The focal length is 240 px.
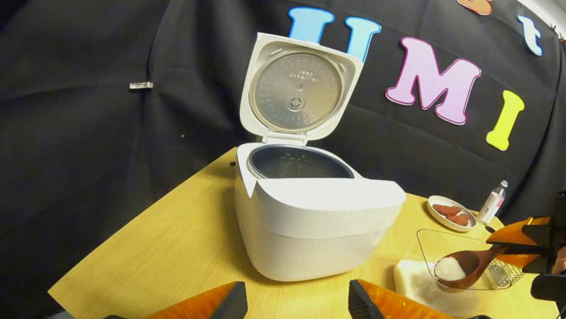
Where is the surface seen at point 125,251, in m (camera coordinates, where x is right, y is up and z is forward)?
(-0.276, -0.170, 0.310)

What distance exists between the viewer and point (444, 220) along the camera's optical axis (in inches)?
22.73

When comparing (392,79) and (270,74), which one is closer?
(270,74)

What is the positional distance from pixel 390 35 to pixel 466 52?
333 mm

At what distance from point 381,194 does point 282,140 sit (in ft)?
0.950

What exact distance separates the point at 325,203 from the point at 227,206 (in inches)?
12.37

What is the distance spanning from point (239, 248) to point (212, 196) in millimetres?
194

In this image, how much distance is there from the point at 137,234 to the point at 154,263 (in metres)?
0.086

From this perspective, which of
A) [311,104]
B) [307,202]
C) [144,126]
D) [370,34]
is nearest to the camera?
[307,202]

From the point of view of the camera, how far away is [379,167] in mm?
847

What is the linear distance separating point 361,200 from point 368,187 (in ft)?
0.119

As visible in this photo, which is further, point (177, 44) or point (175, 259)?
point (177, 44)

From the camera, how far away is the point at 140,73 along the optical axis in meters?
0.724

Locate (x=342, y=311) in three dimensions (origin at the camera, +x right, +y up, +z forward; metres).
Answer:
(0.088, -0.259, 0.277)

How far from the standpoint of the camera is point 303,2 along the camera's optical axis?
68.8cm

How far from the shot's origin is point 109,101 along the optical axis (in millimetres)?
636

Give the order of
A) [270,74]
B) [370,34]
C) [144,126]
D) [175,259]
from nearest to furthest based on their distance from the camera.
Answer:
[175,259] → [270,74] → [370,34] → [144,126]

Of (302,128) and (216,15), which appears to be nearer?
(302,128)

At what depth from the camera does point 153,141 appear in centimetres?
86.3

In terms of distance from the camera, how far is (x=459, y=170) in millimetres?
770

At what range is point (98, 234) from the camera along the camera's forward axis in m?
0.678

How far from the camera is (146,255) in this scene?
316 millimetres

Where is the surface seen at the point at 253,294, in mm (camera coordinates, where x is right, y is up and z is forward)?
(-47, -225, 293)
